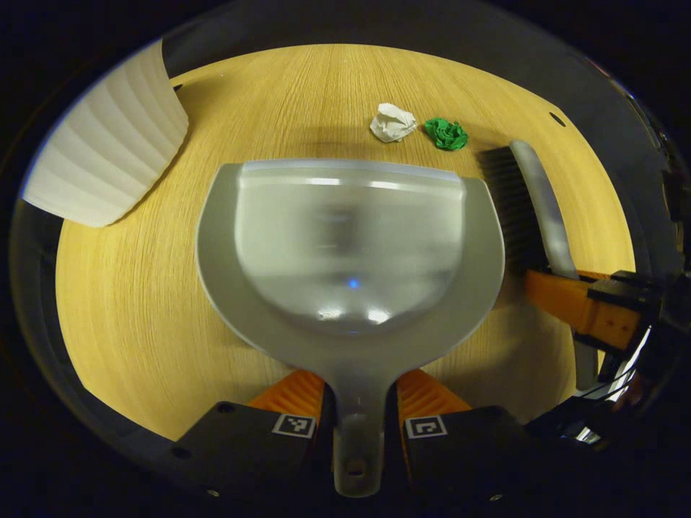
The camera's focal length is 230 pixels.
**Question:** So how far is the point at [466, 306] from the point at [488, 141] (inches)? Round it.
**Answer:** 9 inches

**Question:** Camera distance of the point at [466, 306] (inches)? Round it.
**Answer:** 5 inches

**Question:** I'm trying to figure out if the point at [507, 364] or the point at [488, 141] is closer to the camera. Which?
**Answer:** the point at [507, 364]

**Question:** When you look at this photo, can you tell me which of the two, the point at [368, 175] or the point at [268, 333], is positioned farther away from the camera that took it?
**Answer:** the point at [368, 175]

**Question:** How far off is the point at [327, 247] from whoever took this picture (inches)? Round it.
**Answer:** 6 inches

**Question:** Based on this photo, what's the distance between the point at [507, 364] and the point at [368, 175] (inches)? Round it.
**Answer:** 9 inches

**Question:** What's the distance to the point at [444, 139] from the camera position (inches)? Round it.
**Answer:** 7 inches

